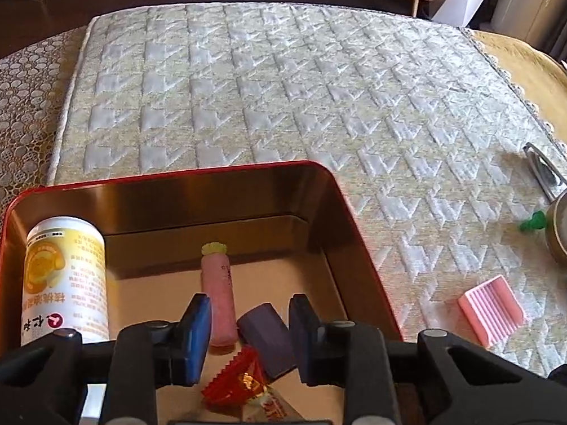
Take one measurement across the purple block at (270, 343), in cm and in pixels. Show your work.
Actual size: about 4.0 cm
Edges: (248, 310), (289, 372)
Apparent size = sqrt((289 - 248)^2 + (372 - 310)^2) = 74 px
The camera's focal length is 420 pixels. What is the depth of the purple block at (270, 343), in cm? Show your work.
Distance from the camera = focal length * actual size / apparent size = 420 * 4.0 / 74 = 22.7 cm
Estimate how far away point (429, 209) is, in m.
0.311
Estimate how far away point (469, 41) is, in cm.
52.1
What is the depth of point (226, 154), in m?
0.324
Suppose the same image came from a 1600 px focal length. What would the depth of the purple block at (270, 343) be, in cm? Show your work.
Distance from the camera = focal length * actual size / apparent size = 1600 * 4.0 / 74 = 86.5 cm
